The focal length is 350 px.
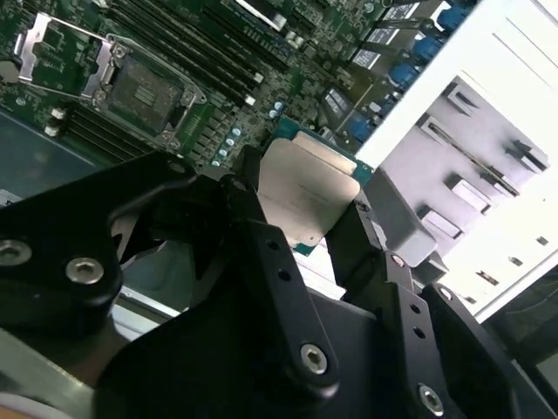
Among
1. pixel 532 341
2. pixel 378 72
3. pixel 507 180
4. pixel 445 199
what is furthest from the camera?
pixel 532 341

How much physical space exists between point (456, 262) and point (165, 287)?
14.43 inches

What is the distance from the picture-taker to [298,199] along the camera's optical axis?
0.478ft

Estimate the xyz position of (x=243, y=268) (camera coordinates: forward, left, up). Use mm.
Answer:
(80, 8, -14)

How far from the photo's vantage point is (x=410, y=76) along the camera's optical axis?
20.8 centimetres

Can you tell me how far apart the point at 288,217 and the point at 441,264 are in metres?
0.33

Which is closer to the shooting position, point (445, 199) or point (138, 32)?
point (138, 32)

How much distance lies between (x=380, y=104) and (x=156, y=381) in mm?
219

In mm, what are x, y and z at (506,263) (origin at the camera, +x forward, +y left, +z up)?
(452, -303, -73)

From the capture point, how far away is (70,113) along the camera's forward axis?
33.9cm

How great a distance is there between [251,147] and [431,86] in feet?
0.38

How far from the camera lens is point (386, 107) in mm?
228

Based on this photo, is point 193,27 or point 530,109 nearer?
point 193,27

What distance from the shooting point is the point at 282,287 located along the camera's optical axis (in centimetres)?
7.4

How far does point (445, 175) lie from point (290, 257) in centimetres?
35.7

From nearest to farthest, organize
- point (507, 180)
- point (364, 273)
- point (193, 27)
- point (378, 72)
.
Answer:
point (364, 273) < point (378, 72) < point (193, 27) < point (507, 180)

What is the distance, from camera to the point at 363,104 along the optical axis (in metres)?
0.23

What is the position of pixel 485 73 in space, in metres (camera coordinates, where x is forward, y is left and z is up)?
(0.345, -0.210, 0.135)

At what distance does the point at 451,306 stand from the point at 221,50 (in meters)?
0.29

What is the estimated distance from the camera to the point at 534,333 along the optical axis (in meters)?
1.59

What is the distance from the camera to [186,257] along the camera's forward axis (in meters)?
0.34

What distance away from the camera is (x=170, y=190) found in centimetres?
9.6

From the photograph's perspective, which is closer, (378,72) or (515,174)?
(378,72)
